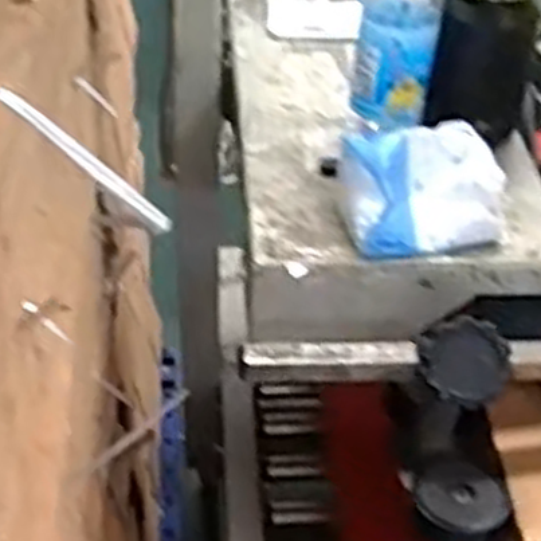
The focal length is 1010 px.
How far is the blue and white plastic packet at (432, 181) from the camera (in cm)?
80.6
